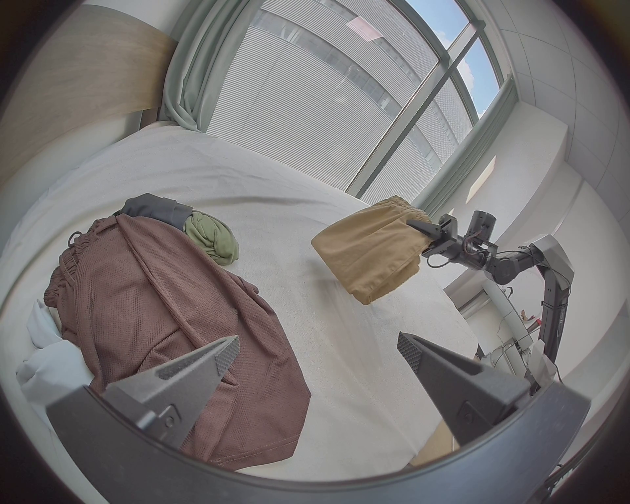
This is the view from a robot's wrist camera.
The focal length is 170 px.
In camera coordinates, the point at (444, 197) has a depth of 1633 mm.
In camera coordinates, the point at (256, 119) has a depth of 915 mm.
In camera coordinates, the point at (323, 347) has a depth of 300 mm.
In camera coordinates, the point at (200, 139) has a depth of 676 mm.
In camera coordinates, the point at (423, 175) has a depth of 1499 mm.
